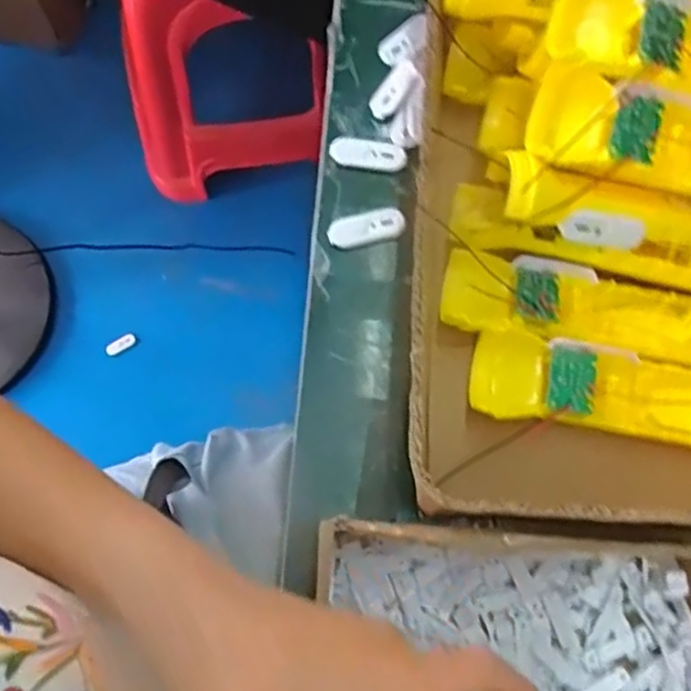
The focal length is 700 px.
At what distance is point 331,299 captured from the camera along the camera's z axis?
0.454 m

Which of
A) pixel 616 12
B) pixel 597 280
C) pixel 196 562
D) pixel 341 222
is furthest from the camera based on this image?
pixel 341 222

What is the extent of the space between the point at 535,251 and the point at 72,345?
37.96 inches

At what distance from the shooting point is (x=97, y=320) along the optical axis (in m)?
1.167

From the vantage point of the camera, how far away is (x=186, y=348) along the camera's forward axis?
121.9cm

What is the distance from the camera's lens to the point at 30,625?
226mm

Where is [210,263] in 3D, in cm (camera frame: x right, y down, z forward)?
(-22.0, -13.3, 114.0)

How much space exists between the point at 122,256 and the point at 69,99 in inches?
18.19

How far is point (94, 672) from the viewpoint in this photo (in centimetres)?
23.9

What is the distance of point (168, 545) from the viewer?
28.5cm

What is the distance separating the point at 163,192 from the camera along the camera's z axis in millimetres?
1269

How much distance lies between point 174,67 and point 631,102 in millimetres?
800

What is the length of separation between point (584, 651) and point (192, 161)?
1.024 meters

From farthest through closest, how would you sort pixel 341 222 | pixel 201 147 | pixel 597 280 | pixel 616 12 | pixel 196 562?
pixel 201 147
pixel 341 222
pixel 597 280
pixel 616 12
pixel 196 562

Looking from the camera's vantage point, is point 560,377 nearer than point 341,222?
Yes

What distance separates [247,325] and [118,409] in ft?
0.934

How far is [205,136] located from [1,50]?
53.8 centimetres

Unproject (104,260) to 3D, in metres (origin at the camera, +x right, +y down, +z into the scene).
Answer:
(-0.382, -0.134, 1.106)

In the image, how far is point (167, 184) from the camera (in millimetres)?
1253

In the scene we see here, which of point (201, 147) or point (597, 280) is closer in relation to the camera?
point (597, 280)

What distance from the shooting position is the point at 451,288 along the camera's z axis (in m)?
0.423

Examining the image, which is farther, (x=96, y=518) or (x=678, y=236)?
(x=678, y=236)

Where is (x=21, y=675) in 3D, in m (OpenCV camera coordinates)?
(-0.099, 0.101, 0.209)
